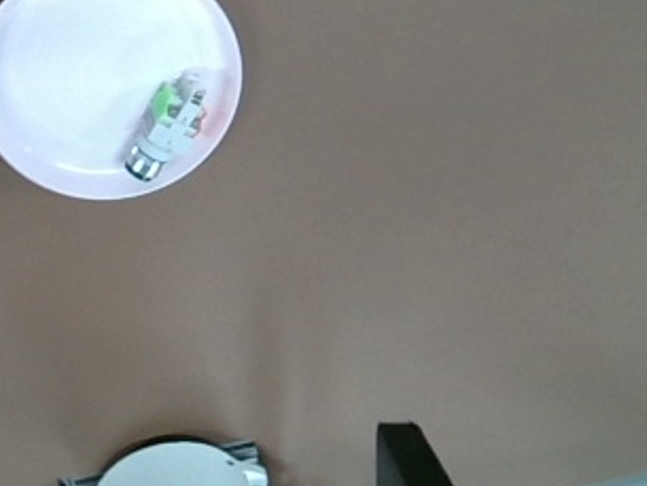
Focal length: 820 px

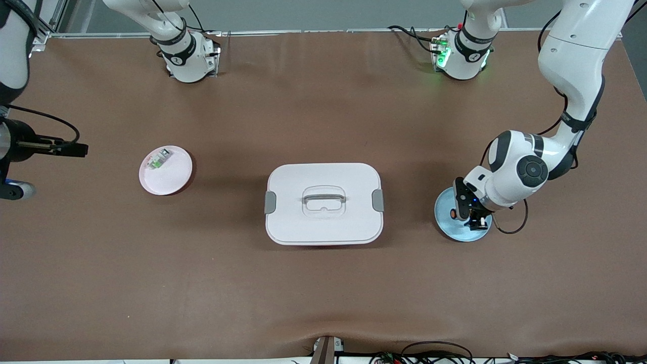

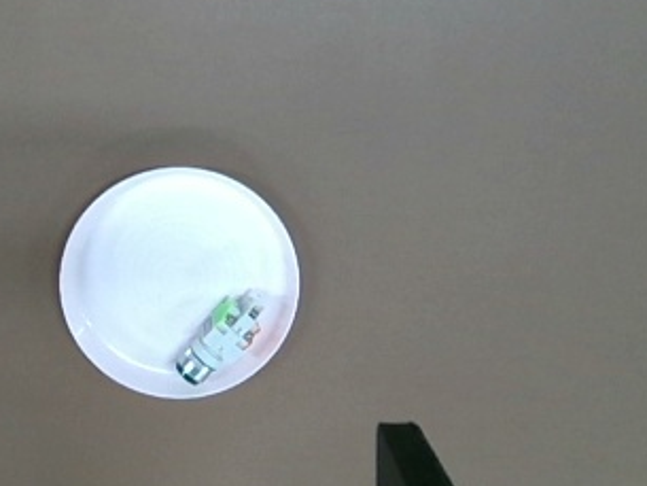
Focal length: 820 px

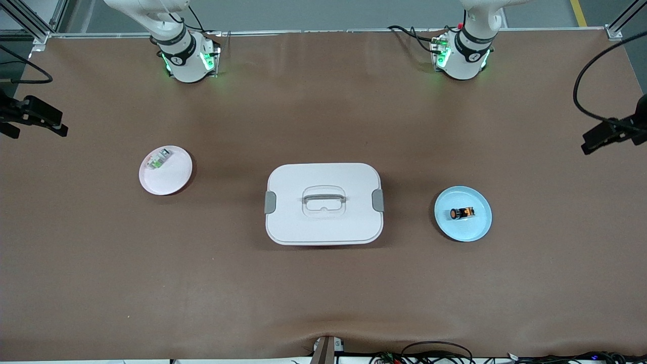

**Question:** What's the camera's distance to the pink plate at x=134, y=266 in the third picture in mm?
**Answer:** 633 millimetres

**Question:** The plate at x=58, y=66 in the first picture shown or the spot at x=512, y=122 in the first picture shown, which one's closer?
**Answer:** The plate at x=58, y=66 in the first picture shown

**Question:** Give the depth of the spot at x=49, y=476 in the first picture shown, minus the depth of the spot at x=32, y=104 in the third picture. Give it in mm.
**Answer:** 173 millimetres

